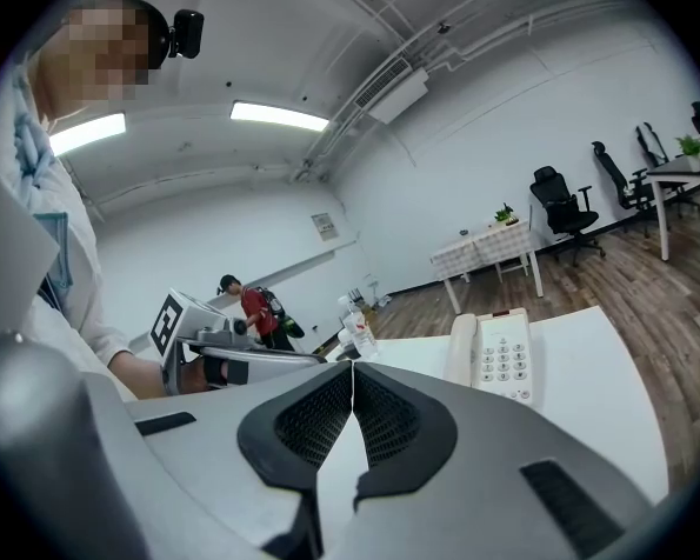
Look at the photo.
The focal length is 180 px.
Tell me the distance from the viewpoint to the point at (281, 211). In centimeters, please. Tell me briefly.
Along the camera's viewing axis, the point at (281, 211) is 276 cm out.
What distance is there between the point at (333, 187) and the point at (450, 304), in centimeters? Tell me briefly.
distance from the point at (333, 187) to the point at (450, 304) is roughly 326 cm
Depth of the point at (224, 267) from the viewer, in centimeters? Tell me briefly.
The camera is separated from the point at (224, 267) by 205 cm.
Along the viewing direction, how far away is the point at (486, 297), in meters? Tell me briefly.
The point at (486, 297) sits 1.80 m from the camera.
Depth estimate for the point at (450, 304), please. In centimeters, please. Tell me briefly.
The point at (450, 304) appears at a camera distance of 216 cm.
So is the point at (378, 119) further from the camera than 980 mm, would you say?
yes
